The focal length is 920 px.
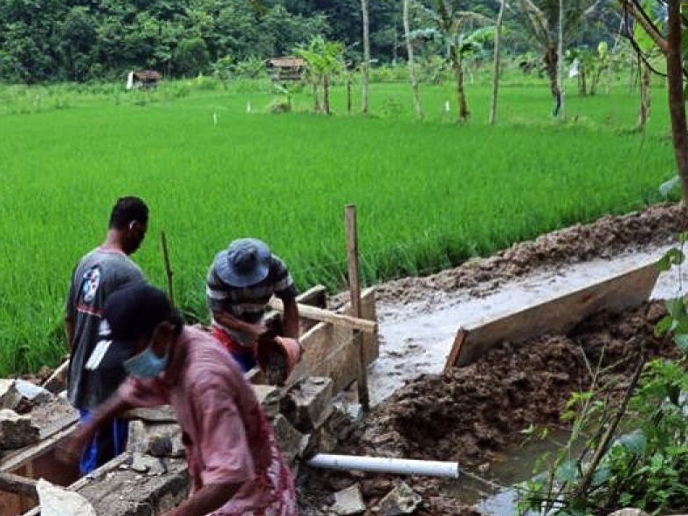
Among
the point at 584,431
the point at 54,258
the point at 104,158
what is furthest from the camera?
the point at 104,158

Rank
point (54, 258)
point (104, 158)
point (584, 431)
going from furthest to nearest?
point (104, 158) > point (54, 258) > point (584, 431)

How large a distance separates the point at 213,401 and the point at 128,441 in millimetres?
1380

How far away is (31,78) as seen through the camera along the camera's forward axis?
99.7 feet

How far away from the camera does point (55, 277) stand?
242 inches

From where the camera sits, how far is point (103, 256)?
10.9 ft

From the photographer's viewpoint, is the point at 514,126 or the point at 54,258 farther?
the point at 514,126

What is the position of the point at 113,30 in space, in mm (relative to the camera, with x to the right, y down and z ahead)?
(-7957, -7862, 31300)

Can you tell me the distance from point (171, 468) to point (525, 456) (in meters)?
2.45

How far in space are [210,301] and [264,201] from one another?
5.08 meters

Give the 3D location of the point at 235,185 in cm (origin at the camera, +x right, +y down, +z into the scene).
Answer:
(-115, -77, 967)

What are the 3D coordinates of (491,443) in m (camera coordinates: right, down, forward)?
(0.79, 1.00, 5.01)

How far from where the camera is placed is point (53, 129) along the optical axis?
649 inches

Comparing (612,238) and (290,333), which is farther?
(612,238)

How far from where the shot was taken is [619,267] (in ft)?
27.2

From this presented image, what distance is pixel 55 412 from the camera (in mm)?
3757

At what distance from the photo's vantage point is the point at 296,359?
3.87 m

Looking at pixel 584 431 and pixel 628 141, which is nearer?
pixel 584 431

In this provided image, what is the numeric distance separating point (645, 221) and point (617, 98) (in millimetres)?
15911

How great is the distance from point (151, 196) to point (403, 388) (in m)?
4.82

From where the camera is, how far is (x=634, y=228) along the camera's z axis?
907cm

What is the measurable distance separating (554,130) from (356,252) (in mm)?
11199

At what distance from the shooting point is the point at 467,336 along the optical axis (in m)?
5.27
